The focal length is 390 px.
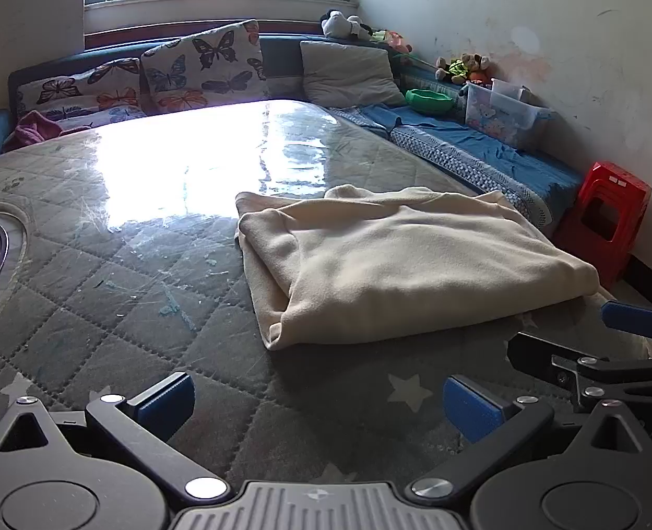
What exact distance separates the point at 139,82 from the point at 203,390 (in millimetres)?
1803

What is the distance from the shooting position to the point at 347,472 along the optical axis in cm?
15.8

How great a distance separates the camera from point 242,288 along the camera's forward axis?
0.819 feet

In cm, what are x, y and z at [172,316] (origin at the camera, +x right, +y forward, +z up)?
(-9.2, 22.0, -3.1)

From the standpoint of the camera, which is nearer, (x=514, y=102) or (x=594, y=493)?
(x=594, y=493)

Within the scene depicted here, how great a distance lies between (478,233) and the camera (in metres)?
0.306

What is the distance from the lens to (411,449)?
170 mm

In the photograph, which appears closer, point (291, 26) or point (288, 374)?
point (288, 374)

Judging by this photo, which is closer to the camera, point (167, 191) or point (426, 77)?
point (167, 191)

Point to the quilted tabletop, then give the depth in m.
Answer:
(109, 291), 0.230 m

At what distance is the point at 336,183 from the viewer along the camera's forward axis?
1.313 ft

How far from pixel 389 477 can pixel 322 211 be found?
0.200m

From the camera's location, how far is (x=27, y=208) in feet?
1.044

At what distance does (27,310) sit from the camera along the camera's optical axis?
20.5 centimetres

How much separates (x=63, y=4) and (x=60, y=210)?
1.822 m

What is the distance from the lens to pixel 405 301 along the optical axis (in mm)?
219

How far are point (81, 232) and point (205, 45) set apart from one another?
5.596ft

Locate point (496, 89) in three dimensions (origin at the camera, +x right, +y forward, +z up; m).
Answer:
(0.865, 1.704, 0.901)
